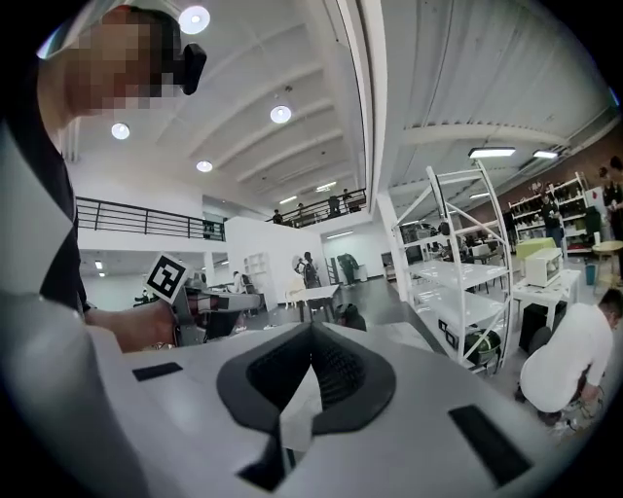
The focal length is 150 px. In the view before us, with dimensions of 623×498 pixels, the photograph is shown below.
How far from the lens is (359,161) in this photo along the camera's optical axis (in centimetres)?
548.2

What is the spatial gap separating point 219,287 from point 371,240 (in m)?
5.971

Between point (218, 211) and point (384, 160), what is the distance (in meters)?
7.394

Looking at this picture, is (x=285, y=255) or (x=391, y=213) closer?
(x=391, y=213)

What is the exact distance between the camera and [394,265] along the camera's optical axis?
111.85 inches

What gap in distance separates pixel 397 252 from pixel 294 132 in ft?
18.327

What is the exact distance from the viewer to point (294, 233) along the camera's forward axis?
4477 mm

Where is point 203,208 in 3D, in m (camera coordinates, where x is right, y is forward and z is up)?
(-5.009, 5.738, 1.933)

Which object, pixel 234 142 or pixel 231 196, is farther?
pixel 231 196

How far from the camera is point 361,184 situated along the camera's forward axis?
739.5 centimetres

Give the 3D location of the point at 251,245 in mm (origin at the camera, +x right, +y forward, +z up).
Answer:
(-2150, 4950, 172)

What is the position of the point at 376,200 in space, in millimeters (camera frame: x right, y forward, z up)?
(1529, 3274, 1196)

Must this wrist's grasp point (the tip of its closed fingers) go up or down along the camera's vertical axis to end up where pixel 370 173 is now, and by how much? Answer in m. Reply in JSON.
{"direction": "up", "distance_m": 1.560}

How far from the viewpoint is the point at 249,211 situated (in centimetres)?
802.2

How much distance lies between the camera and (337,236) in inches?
252.25

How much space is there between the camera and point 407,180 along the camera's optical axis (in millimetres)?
2885

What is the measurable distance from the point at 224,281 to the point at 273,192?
5.737 metres

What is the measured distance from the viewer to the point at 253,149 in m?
5.128

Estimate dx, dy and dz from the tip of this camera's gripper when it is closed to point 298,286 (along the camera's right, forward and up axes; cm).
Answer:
(-41.9, 418.5, -102.3)

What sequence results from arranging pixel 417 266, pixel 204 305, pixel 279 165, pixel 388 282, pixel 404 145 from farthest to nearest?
pixel 279 165
pixel 388 282
pixel 417 266
pixel 404 145
pixel 204 305

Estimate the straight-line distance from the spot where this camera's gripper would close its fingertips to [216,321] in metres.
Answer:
0.211

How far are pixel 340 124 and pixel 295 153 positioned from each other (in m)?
2.188

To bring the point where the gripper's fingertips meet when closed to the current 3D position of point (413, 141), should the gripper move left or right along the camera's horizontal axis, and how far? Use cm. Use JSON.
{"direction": "right", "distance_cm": 129.5}

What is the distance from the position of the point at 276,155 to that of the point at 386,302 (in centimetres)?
688.5

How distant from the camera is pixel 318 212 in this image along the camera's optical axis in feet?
19.642

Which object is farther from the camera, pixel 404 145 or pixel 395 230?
pixel 395 230

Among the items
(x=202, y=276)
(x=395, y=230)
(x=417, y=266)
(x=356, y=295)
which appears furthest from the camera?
(x=356, y=295)
